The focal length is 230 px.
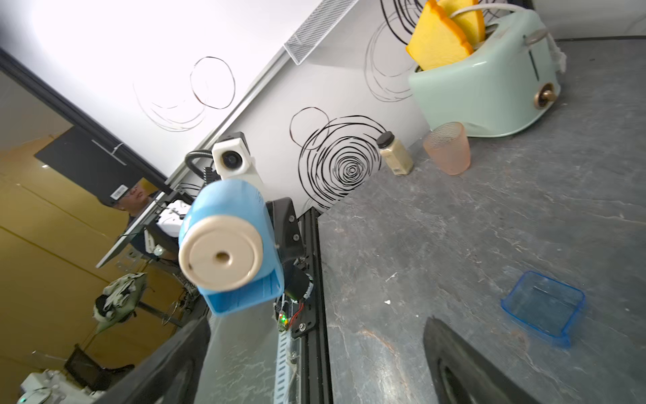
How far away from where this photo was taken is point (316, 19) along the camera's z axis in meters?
0.506

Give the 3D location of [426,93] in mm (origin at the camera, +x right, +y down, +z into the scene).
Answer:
(241, -221, 494)

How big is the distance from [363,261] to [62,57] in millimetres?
864

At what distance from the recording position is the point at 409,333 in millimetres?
338

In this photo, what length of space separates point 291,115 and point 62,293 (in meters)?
3.400

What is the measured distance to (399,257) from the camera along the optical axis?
1.425 ft

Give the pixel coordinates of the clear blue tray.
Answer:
[544,308]

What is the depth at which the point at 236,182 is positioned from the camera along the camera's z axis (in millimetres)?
176

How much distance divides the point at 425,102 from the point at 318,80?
281 millimetres

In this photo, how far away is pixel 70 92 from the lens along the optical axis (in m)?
0.594

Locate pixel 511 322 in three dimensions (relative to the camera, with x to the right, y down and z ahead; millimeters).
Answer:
(234, 135, 269)

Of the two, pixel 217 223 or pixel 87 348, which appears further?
pixel 87 348

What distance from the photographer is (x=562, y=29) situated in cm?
51.0

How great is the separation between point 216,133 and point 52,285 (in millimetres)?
3229

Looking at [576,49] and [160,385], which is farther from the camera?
[576,49]

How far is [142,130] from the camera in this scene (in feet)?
2.135

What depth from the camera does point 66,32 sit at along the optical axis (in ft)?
1.758

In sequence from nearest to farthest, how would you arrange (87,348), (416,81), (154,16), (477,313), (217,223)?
(217,223) → (477,313) → (416,81) → (154,16) → (87,348)
